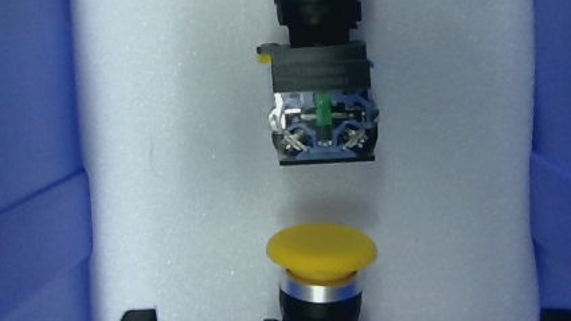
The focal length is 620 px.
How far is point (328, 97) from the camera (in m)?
0.204
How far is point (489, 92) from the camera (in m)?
0.229
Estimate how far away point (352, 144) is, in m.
0.207
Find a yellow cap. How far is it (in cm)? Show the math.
Location: (321, 253)
Endpoints: (268, 253), (376, 253)
Apparent size = 376 − 268 = 108 px
Actual size ≈ 3.7 cm
Distance from the camera = focal length × actual size / apparent size = 620 × 3.7 / 108 = 21.2 cm
